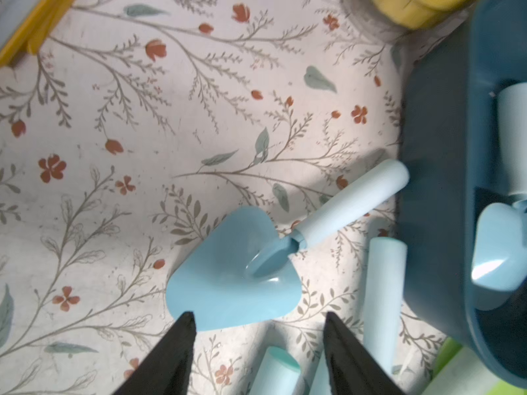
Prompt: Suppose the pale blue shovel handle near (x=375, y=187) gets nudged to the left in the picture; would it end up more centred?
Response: yes

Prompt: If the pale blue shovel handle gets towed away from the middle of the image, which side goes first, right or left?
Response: right

